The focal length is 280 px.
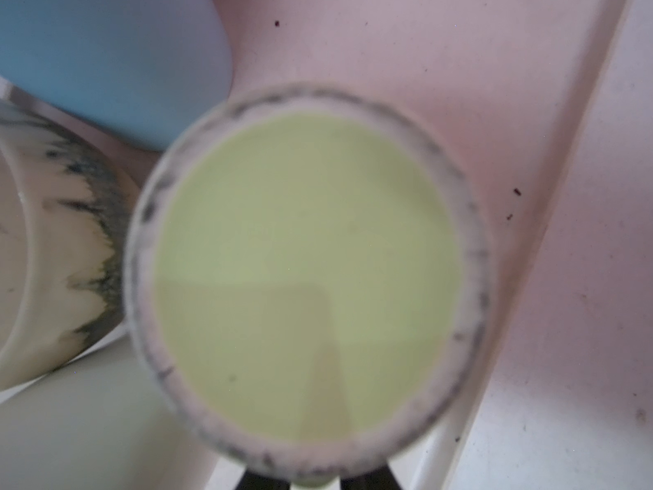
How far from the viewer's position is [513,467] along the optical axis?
150mm

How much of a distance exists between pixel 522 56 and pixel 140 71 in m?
0.17

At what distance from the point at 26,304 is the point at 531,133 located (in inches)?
8.37

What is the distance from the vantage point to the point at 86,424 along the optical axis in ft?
0.26

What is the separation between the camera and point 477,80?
0.14 m

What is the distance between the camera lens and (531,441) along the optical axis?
0.492 feet

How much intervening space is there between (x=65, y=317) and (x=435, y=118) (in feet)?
0.57

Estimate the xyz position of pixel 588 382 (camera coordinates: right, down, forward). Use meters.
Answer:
(0.134, 0.066, 0.150)

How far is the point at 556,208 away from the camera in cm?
14.5

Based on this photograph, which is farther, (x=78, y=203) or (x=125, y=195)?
(x=125, y=195)

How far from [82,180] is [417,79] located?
0.497ft

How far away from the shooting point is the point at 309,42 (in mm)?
140

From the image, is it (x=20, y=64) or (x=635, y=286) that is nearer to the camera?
(x=20, y=64)

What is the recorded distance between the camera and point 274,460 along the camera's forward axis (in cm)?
6.3

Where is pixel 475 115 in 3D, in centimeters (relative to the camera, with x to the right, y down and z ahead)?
(7.4, -6.1, 14.3)

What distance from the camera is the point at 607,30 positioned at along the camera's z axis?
0.14 meters

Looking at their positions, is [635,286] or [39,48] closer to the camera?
[39,48]
